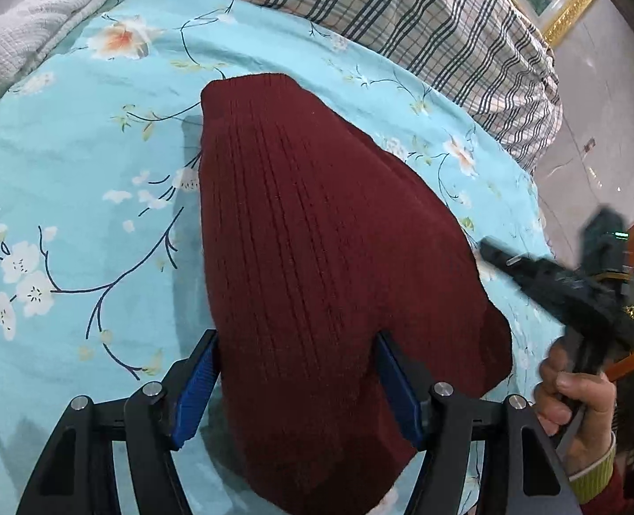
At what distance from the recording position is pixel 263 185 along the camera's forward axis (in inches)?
4.60

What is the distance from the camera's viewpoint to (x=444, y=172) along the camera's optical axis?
15.66 inches

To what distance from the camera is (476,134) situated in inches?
21.19

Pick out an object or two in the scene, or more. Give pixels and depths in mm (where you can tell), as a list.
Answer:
- turquoise floral bedsheet (60,196)
- white quilted blanket (25,24)
- plaid pillow (414,24)
- dark red ribbed knit garment (326,285): 107 mm

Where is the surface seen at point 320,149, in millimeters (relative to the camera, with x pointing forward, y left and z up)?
(139, -2, 58)

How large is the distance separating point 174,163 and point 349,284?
147 mm

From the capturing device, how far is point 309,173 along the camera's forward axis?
0.412 ft

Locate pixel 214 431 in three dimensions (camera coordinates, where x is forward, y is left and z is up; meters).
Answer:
(0.106, 0.048, -0.084)

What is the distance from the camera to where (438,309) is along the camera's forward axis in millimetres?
154

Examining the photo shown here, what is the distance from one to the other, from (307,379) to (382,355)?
0.100ft

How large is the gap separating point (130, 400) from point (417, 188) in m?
0.245

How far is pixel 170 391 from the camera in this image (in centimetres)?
6.8

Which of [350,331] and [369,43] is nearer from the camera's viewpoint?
[350,331]

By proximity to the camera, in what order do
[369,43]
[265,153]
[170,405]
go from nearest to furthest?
[170,405], [265,153], [369,43]

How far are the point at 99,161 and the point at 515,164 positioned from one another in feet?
3.114

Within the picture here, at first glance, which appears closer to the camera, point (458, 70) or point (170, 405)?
point (170, 405)

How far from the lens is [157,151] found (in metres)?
0.161

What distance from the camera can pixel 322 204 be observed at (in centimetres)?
12.1
